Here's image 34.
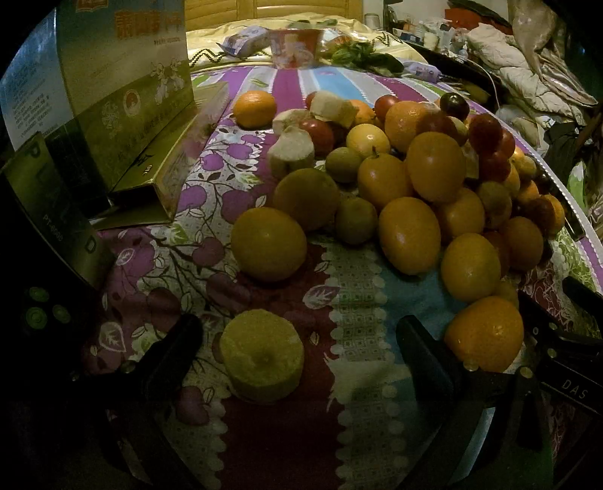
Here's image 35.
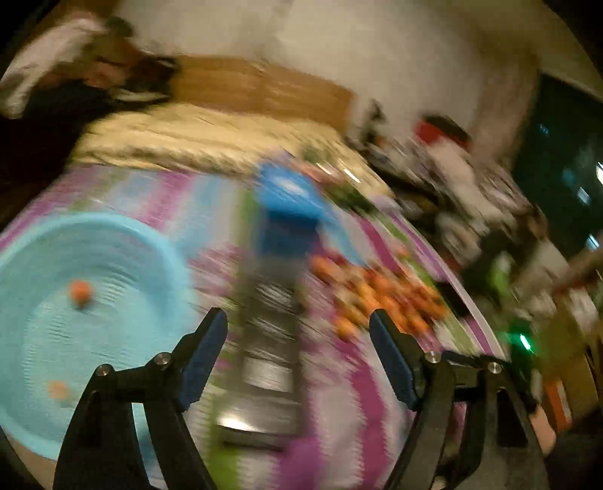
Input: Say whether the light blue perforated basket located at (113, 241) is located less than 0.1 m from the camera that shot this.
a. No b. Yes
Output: a
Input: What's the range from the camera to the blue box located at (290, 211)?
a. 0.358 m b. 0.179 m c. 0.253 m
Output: c
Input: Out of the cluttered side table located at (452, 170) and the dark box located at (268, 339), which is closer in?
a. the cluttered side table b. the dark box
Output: b
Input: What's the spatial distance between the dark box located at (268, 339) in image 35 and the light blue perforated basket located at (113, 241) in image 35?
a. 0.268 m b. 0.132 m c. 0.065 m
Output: a
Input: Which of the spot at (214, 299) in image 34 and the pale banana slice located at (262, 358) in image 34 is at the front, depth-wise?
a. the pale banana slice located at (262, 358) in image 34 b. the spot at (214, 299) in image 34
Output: a
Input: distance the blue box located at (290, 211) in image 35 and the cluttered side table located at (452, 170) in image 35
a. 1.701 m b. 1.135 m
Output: a
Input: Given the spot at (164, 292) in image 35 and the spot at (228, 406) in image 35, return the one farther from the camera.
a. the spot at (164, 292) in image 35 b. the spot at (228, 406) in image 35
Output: a
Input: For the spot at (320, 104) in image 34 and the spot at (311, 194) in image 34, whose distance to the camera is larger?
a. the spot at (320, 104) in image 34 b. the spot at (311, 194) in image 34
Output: a
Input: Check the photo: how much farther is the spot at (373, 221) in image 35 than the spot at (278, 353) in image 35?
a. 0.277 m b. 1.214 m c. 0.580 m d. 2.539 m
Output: c
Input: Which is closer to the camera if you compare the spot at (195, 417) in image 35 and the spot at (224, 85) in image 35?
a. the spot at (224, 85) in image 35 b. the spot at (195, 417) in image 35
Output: b
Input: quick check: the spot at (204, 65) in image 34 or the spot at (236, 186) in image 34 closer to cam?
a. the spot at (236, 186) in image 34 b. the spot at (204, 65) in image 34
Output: a
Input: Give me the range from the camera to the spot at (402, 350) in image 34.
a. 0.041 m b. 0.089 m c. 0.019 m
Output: b
